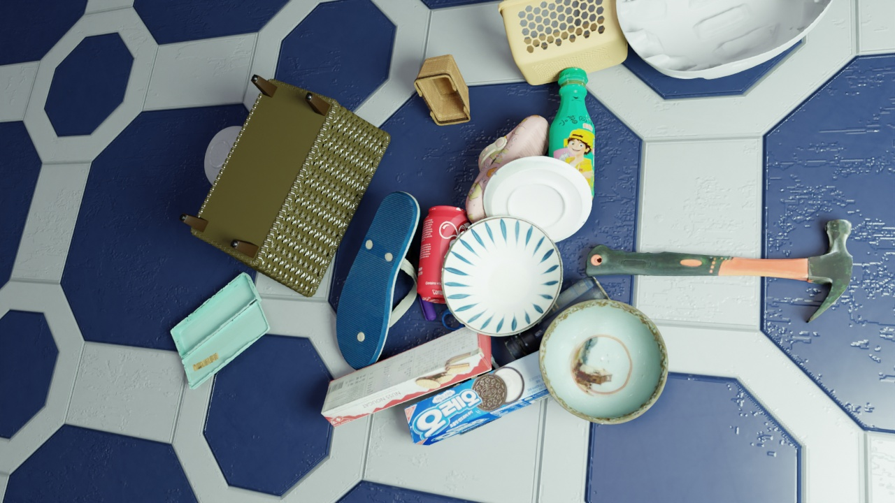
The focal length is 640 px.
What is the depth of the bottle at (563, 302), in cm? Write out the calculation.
Edge pixels: (500, 360), (602, 286)
True size across the line of sight: about 17.9 cm
Size in the image = sqrt((602 - 500)^2 + (360 - 286)^2) = 126 px
Depth = focal length * true size / size in the image = 640 * 17.9 / 126 = 90.9 cm
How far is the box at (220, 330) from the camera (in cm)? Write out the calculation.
Edge pixels: (181, 362), (260, 298)
True size across the line of sight: about 18.3 cm
Size in the image = sqrt((260 - 181)^2 + (362 - 298)^2) = 102 px
Depth = focal length * true size / size in the image = 640 * 18.3 / 102 = 114.8 cm
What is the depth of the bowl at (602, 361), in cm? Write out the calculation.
Edge pixels: (539, 361), (668, 361)
True size across the line of sight: about 17.2 cm
Size in the image = 668 - 539 = 129 px
Depth = focal length * true size / size in the image = 640 * 17.2 / 129 = 85.3 cm
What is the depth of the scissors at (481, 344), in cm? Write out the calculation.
Edge pixels: (443, 311), (479, 372)
True size across the line of sight: about 10.9 cm
Size in the image = sqrt((479 - 443)^2 + (372 - 311)^2) = 71 px
Depth = focal length * true size / size in the image = 640 * 10.9 / 71 = 98.3 cm
